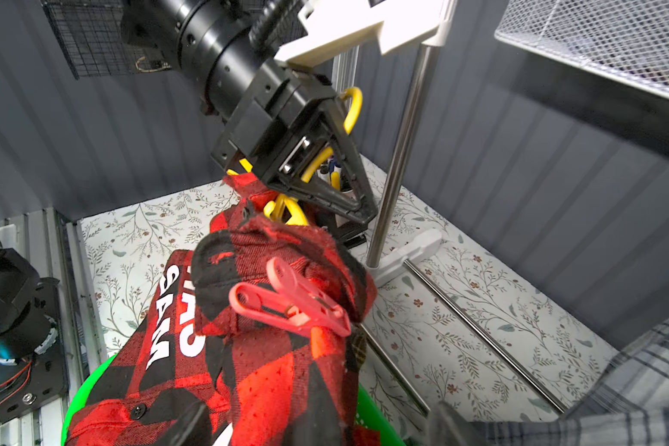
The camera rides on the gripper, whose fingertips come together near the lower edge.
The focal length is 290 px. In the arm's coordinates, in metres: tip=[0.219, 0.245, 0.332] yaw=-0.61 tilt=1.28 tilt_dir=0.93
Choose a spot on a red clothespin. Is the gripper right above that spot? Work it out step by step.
Red clothespin: pixel (301, 308)
Spot straight below the gripper: (321, 438)
Gap right in the image ≈ -0.011 m
Gap up in the image ≈ 0.041 m
Image right, in the arm's axes = (cos(yaw), sin(yaw)) = (cos(-0.61), sin(-0.61)) = (0.820, -0.573)
Image up, in the arm's axes = (-sin(yaw), cos(yaw)) = (0.573, 0.820)
Move = gap right × image right + gap up × image up = -0.011 × (0.820, -0.573) + 0.041 × (0.573, 0.820) = (0.014, 0.040) m
New position = tip + move = (0.219, 0.245) + (0.014, 0.040) = (0.233, 0.285) m
Distance to move = √(0.014² + 0.040²) = 0.042 m
Lined up (within 0.02 m)? 0.042 ≥ 0.02, so no
